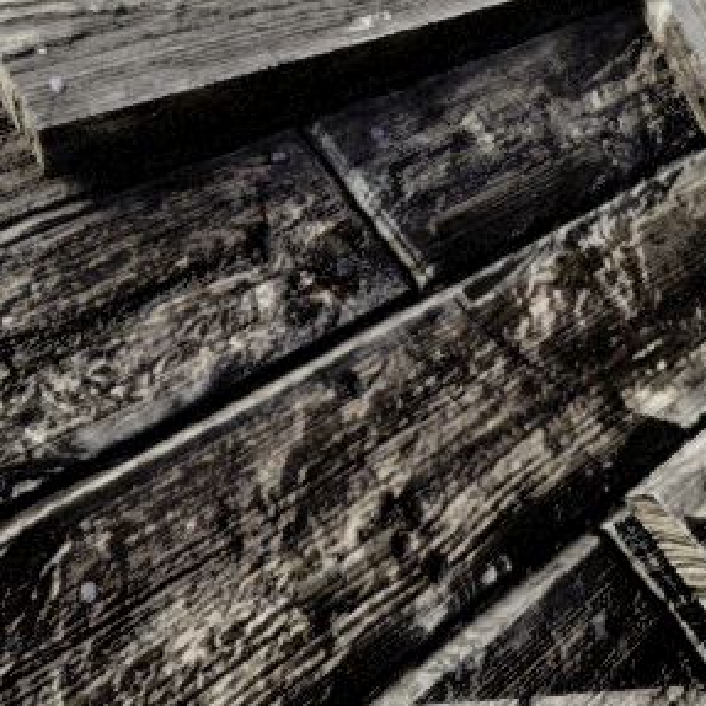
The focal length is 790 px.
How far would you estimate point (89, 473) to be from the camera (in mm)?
1537

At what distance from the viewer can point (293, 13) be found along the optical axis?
6.30 feet

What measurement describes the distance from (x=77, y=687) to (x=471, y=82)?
1.68m

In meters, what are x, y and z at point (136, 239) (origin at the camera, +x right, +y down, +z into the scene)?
(-0.48, -0.26, 1.76)

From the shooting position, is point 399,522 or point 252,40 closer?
point 399,522

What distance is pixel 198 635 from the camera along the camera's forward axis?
57.3 inches

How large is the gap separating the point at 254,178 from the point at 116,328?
0.49 meters

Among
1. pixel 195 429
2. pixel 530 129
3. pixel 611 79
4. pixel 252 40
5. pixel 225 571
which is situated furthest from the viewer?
pixel 611 79

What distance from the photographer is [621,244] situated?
6.46 feet

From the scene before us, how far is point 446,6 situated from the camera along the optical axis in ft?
6.75

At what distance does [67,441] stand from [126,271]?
375mm

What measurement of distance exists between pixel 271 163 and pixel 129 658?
3.53 ft

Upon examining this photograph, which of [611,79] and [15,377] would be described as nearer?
[15,377]

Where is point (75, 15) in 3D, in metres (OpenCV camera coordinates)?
(-0.66, -0.80, 1.76)

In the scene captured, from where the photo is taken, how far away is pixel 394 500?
1.60 meters

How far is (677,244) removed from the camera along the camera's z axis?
200 centimetres

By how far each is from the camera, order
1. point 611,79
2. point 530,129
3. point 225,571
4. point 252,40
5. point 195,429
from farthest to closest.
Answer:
point 611,79 → point 530,129 → point 252,40 → point 195,429 → point 225,571

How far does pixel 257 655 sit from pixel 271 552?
0.53 ft

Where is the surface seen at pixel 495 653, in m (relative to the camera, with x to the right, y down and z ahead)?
(0.26, 0.51, 1.52)

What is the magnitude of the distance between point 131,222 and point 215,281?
24 centimetres

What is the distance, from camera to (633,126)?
2.17 meters

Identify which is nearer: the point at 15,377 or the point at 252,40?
the point at 15,377

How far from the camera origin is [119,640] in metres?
1.44
